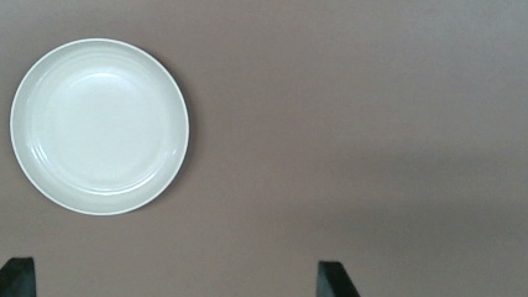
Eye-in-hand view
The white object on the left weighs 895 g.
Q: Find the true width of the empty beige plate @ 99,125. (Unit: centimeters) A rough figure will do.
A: About 20 cm
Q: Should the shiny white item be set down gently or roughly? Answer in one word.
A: Gently
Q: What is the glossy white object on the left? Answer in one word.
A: Plate
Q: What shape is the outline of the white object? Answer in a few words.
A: A circle
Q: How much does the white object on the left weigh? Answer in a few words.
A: 895 g
